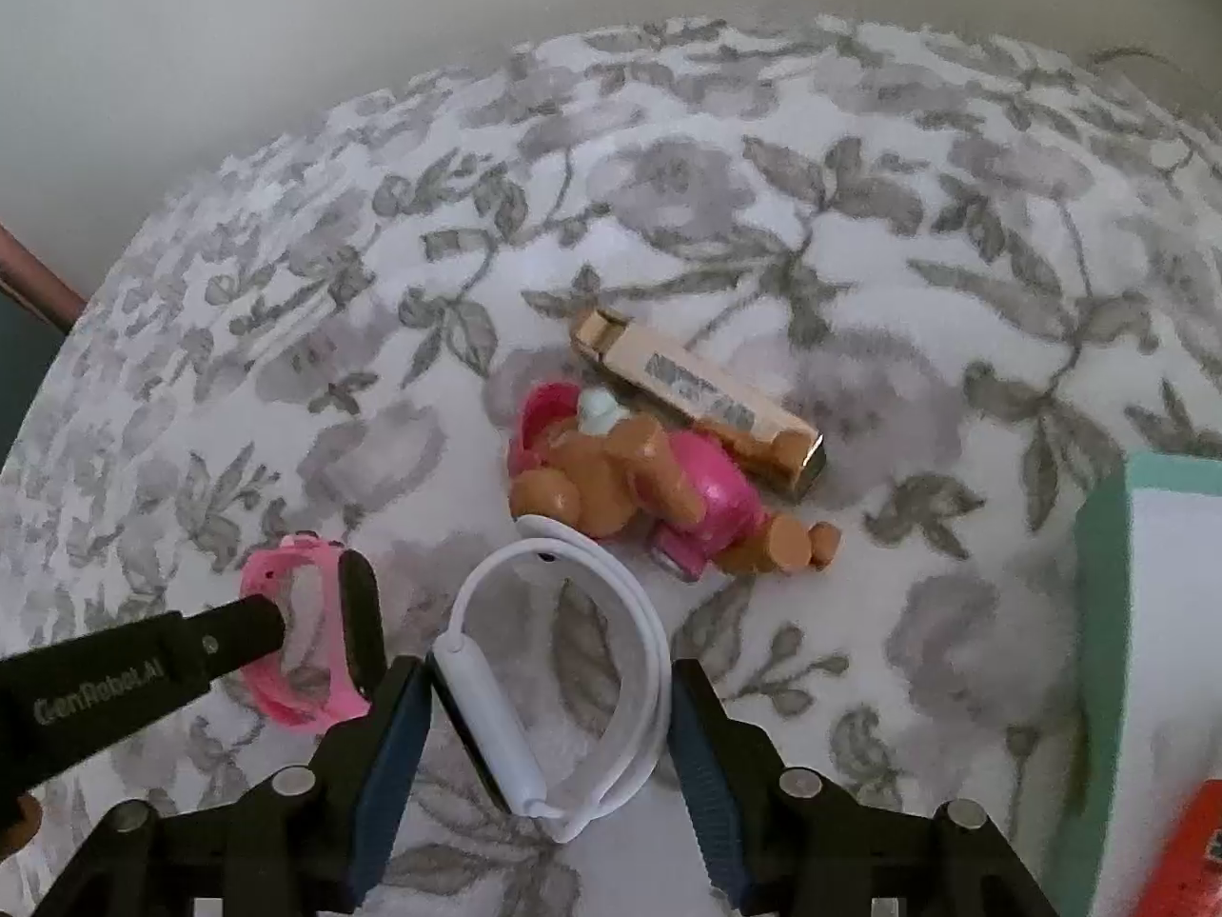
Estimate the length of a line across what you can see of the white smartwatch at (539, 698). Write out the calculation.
Real size ≈ 4.7 cm
Edges: (479, 768), (639, 584)
Size in the image = √((639 − 479)² + (768 − 584)²) = 244 px
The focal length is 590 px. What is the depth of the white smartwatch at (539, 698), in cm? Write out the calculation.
Distance = focal length × real size ÷ size in the image = 590 × 4.7 ÷ 244 = 11.4 cm
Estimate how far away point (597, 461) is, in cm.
12.7
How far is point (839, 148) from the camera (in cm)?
17.8
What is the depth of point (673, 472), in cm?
11.0
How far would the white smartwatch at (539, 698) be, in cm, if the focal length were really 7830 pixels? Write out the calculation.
Distance = focal length × real size ÷ size in the image = 7830 × 4.7 ÷ 244 = 150.8 cm
